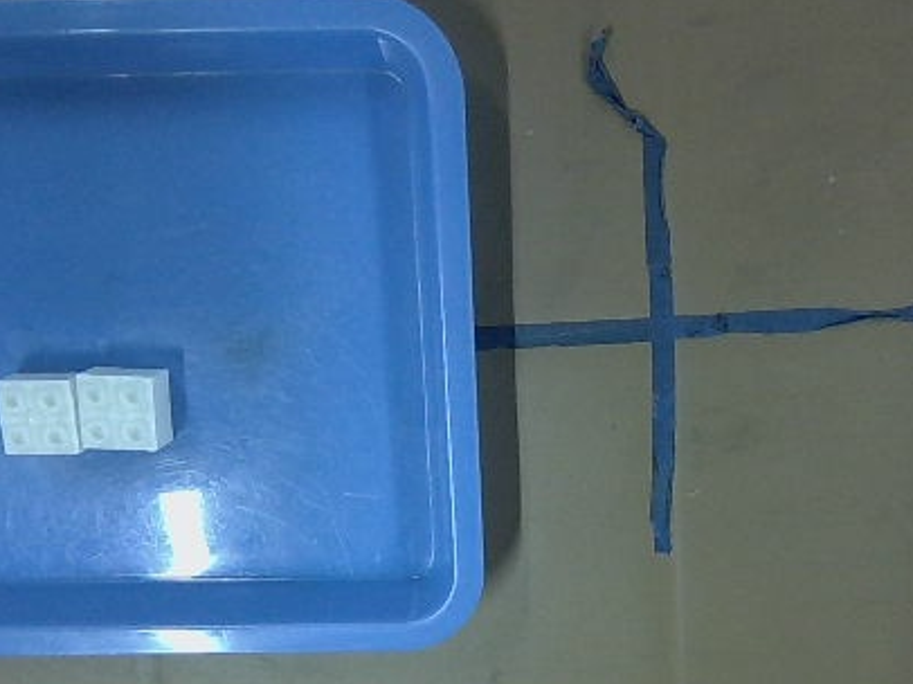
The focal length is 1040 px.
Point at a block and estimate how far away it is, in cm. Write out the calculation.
Pixel: (122, 401)
Edges: (79, 409), (169, 409)
Size in pixels = 169 - 79 = 90 px
Actual size ~ 3.6 cm
Distance = focal length * actual size / size in pixels = 1040 * 3.6 / 90 = 41.6 cm
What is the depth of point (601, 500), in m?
0.469
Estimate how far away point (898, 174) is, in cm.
42.9
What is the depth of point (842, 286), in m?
0.442
